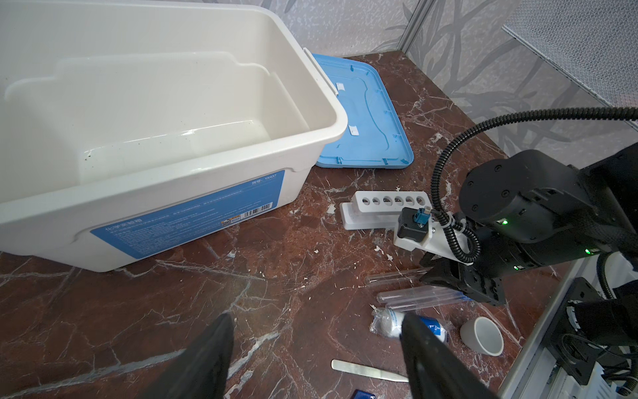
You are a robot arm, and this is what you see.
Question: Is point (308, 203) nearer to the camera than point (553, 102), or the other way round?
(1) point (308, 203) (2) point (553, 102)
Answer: (1) point (308, 203)

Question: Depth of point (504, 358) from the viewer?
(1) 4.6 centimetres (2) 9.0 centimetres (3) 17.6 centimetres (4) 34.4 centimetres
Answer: (4) 34.4 centimetres

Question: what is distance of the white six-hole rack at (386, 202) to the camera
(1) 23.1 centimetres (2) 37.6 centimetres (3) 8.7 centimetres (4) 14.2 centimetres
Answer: (2) 37.6 centimetres

